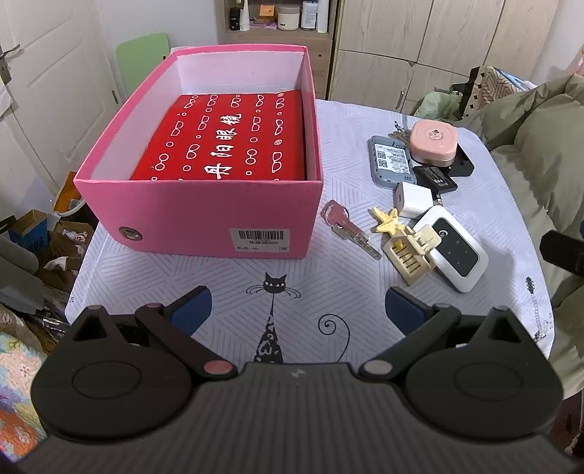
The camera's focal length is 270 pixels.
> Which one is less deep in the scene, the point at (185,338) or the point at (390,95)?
the point at (185,338)
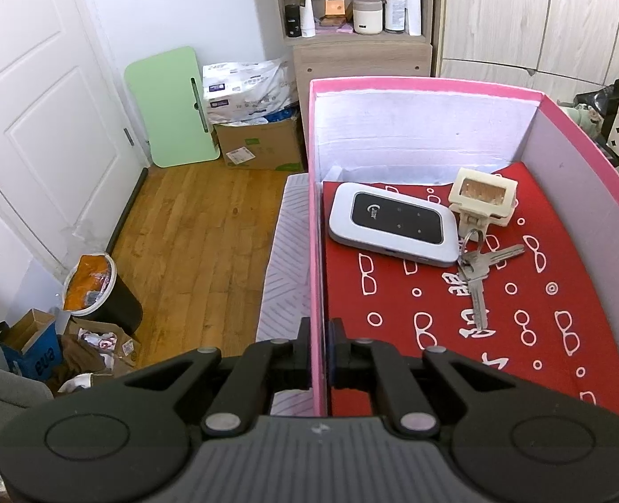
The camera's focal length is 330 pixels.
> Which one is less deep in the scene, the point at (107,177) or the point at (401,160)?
the point at (401,160)
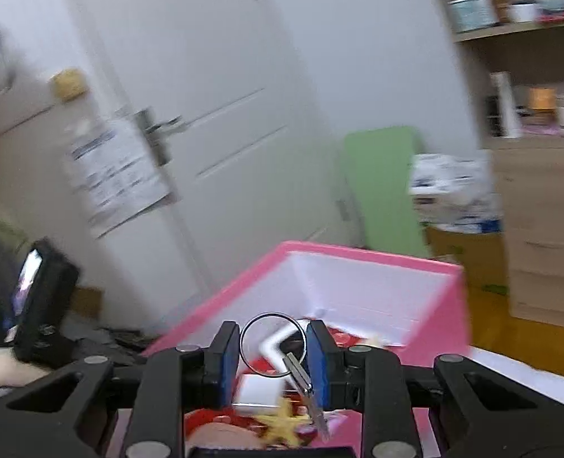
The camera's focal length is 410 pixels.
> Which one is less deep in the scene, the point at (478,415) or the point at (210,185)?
the point at (478,415)
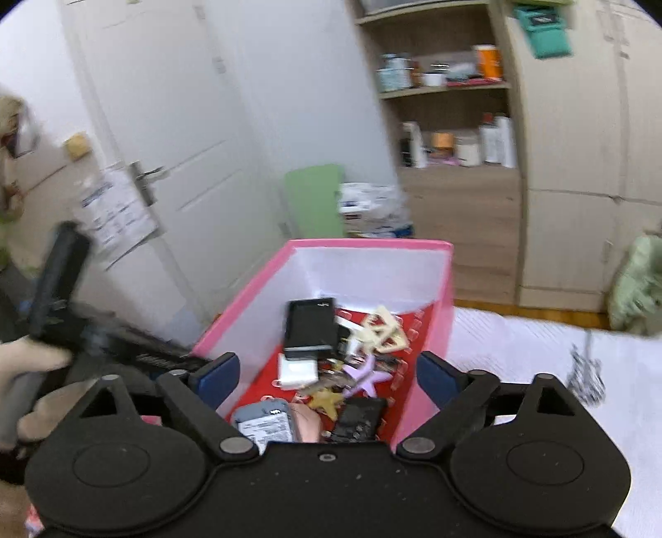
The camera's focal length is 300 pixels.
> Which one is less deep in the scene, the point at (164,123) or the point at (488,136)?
the point at (488,136)
